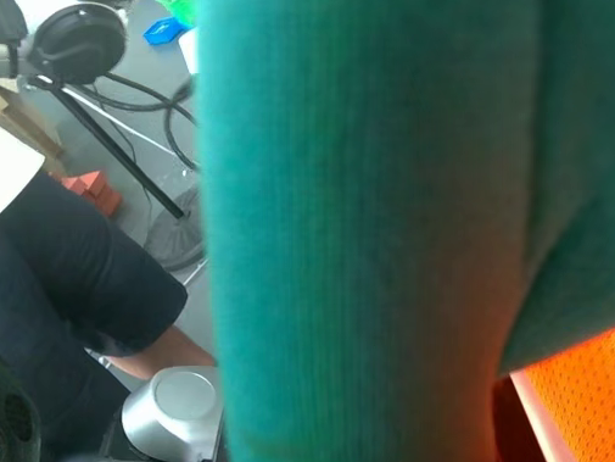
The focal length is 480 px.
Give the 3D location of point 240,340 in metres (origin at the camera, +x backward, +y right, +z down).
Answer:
(-0.066, -0.009, 0.015)

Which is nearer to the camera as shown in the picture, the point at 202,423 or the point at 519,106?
the point at 519,106

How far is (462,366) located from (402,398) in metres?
0.011

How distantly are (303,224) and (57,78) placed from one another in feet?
1.129

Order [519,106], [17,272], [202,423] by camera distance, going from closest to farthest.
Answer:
[519,106], [202,423], [17,272]

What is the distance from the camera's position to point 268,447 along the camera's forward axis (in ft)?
0.225

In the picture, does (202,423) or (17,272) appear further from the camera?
(17,272)

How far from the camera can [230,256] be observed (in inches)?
2.51

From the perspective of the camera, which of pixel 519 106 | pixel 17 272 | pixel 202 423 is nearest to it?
pixel 519 106

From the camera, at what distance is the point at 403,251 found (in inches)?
2.42

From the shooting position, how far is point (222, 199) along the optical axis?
6.3 centimetres

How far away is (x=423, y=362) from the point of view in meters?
0.065

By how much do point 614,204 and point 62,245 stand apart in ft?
2.184

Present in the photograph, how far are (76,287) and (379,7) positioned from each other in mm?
682

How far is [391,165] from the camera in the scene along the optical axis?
0.192 ft

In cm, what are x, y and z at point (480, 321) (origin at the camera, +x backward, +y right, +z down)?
(-6.9, 2.5, 1.3)

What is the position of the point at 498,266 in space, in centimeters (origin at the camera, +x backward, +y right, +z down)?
(-6.8, 2.8, 0.5)

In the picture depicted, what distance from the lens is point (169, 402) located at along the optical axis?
1.343 ft

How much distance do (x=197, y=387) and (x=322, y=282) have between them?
39.8 cm

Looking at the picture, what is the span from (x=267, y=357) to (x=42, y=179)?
0.654 m

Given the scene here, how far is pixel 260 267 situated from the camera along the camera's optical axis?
62mm

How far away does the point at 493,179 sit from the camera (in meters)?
0.064
